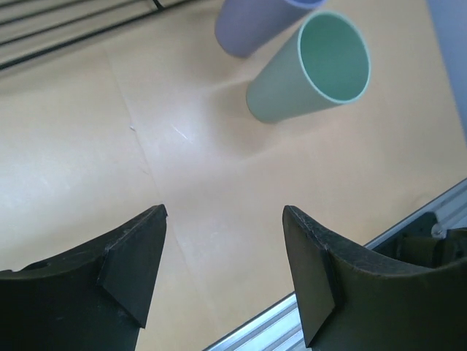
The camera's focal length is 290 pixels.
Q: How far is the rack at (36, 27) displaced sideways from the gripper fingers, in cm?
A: left: 18.2 cm
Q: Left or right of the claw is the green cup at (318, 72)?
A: right
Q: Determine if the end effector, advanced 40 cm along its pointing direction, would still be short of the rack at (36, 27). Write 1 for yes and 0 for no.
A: 0
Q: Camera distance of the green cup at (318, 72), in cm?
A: approx. 31.4 cm
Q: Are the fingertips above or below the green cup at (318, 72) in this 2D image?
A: below
